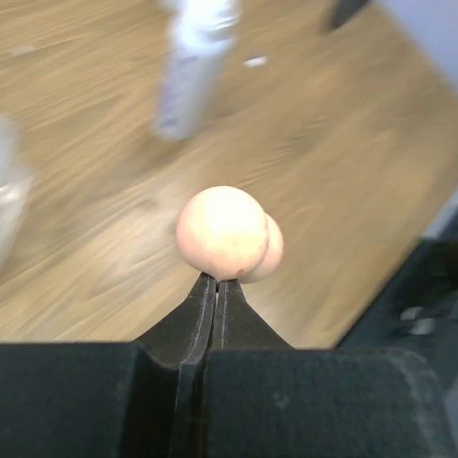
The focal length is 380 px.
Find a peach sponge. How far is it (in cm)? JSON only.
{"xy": [226, 233], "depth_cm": 13.0}
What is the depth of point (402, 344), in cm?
39.1
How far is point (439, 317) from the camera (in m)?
0.413
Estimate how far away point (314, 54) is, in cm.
47.3
